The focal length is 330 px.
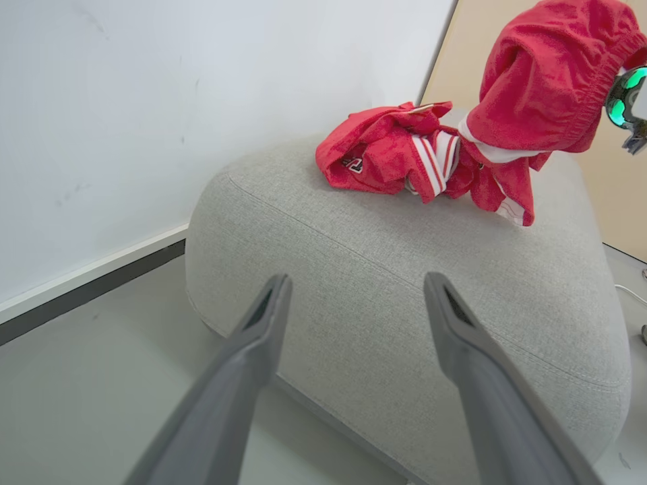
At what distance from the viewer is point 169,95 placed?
21.88 inches

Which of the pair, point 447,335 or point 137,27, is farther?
point 137,27

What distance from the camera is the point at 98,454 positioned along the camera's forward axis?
419 millimetres

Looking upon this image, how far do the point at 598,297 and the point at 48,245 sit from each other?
0.74 meters

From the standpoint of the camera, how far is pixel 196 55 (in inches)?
22.09

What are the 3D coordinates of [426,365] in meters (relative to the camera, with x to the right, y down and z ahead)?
(0.103, 0.122, 0.312)

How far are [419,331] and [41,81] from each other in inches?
20.53

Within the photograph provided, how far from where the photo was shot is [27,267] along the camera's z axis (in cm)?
49.4

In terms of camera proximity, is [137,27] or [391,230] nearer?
[391,230]

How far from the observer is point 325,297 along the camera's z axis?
13.82 inches

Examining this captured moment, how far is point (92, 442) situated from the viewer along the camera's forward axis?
0.43 metres

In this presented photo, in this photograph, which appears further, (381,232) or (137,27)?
(137,27)

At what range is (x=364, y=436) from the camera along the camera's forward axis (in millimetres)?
397

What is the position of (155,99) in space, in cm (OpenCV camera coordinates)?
(-26.2, -22.5, 54.0)

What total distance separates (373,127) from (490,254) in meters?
0.19

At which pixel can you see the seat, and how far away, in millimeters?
[391, 283], 330 millimeters

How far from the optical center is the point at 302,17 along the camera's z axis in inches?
27.84

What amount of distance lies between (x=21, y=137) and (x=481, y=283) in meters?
0.56
